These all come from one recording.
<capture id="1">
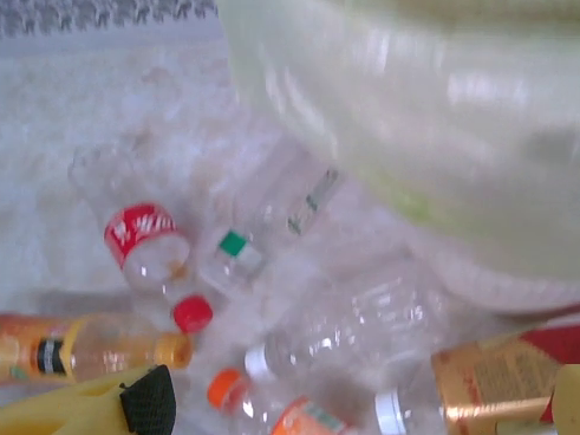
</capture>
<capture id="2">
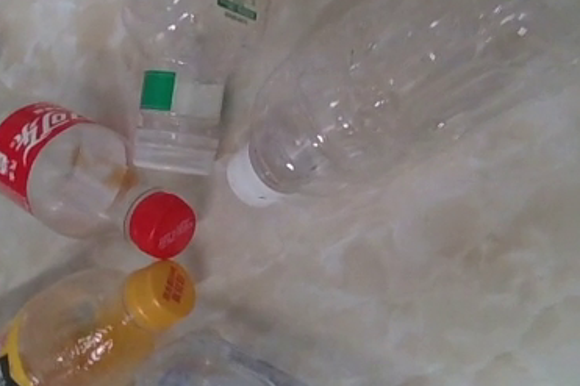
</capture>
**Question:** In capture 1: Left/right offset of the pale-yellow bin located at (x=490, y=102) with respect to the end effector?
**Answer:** Looks like 3.1 cm right.

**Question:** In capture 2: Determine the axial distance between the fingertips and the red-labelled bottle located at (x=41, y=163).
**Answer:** 21.0 cm.

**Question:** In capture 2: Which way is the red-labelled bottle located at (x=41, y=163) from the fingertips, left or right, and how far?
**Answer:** Approximately 12.8 cm left.

